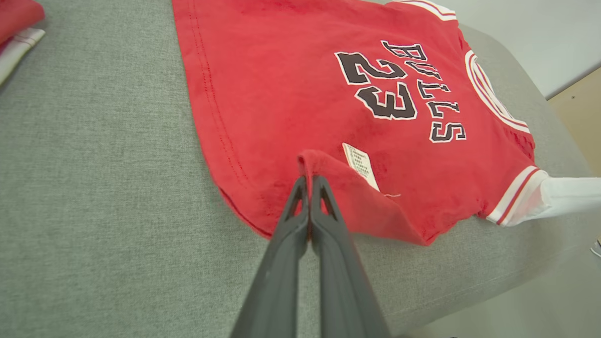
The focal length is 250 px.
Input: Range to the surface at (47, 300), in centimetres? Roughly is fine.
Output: 11 cm.
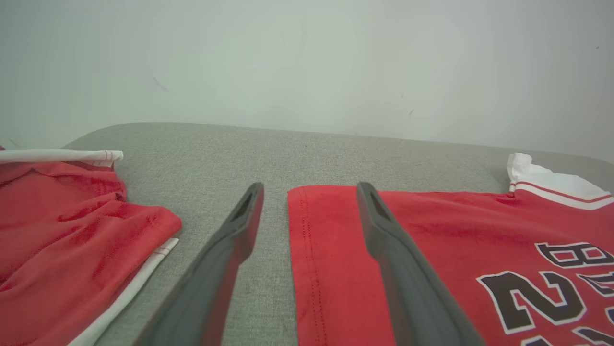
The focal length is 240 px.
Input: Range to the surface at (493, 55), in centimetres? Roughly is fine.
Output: 45 cm.
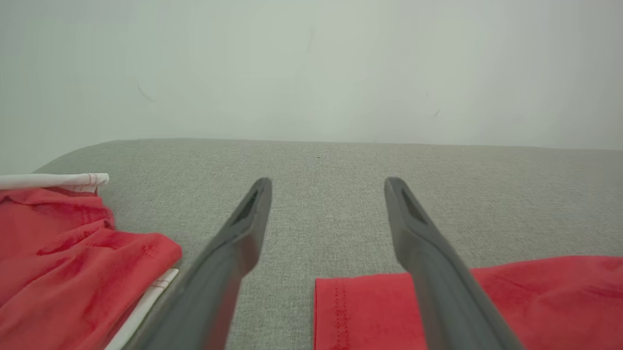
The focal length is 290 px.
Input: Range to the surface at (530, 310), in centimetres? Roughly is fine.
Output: 17 cm.
